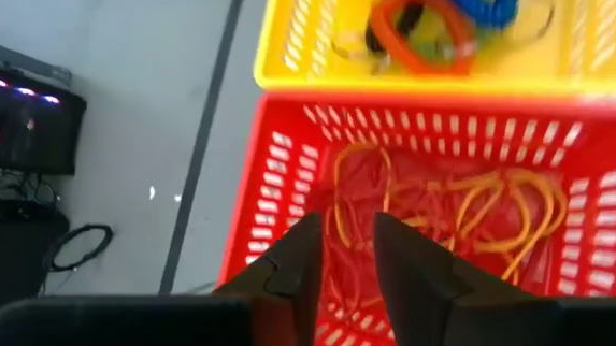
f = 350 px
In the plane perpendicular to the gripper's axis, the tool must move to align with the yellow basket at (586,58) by eleven centimetres right and five centimetres up.
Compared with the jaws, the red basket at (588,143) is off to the right.
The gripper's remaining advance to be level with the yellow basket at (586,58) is six centimetres.
